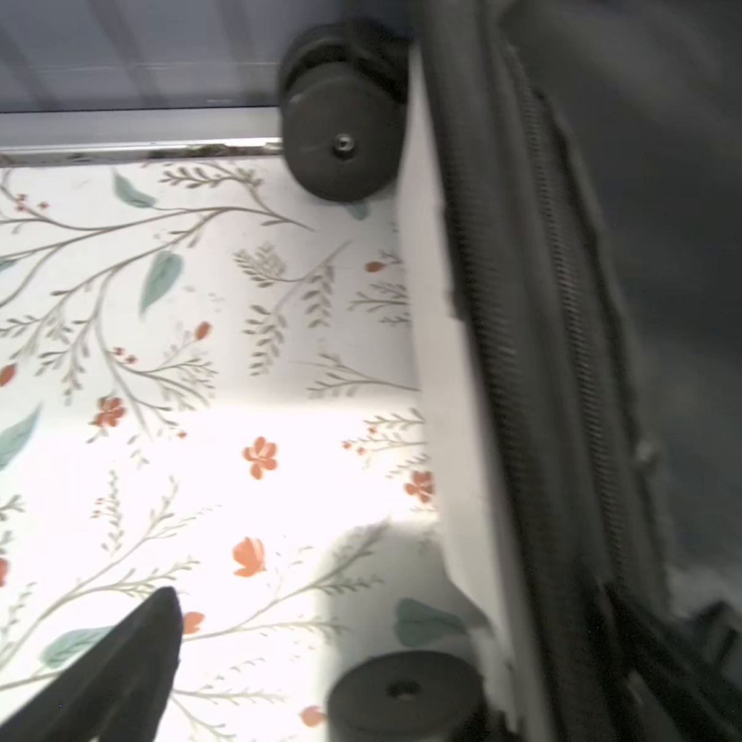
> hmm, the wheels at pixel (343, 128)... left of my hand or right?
Left.
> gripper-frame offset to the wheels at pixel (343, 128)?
Left 1.6 cm, up 9.5 cm, forward 14.4 cm.
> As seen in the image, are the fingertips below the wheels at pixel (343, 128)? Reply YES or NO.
YES.
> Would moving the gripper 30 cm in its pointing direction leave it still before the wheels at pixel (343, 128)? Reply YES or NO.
NO
